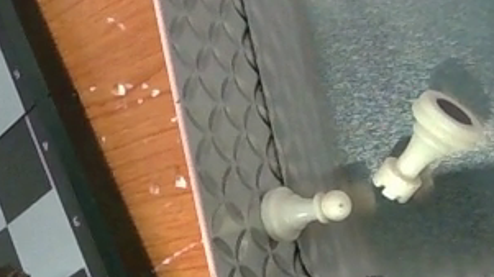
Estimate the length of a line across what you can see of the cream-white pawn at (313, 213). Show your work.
Real size ~ 2.4 cm
Edges: (261, 213), (348, 213)
Size in pixels = 348 - 261 = 87 px
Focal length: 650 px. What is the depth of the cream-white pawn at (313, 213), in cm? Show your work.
Depth = focal length * real size / size in pixels = 650 * 2.4 / 87 = 17.9 cm
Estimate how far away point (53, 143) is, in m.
0.242
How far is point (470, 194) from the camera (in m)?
0.165
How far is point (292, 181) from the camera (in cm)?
19.4
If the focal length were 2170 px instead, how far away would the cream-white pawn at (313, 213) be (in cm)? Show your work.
Depth = focal length * real size / size in pixels = 2170 * 2.4 / 87 = 59.9 cm
